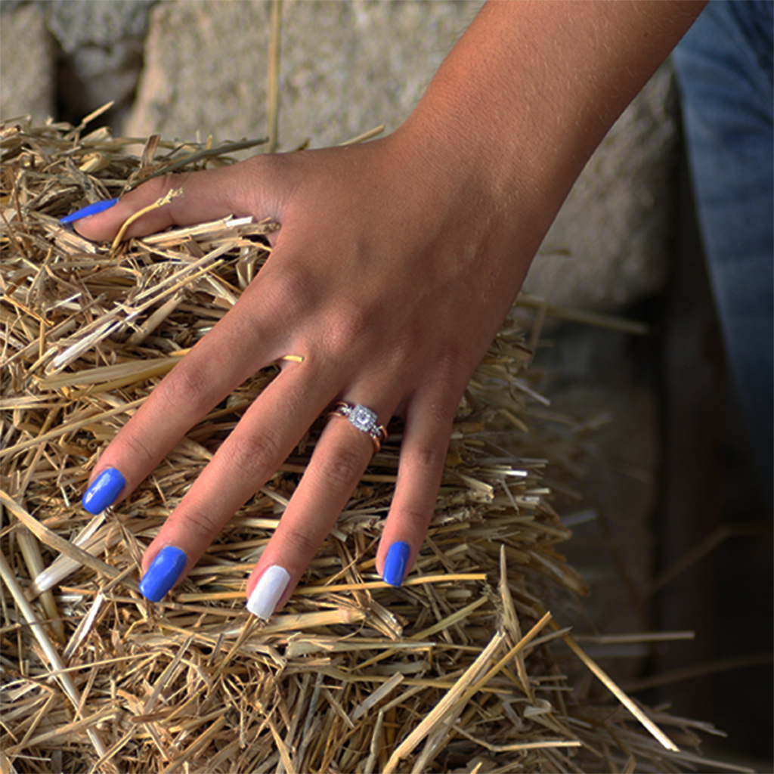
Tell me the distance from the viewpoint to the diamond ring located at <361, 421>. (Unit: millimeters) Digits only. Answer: 335
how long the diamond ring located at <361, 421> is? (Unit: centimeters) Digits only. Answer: 2.0
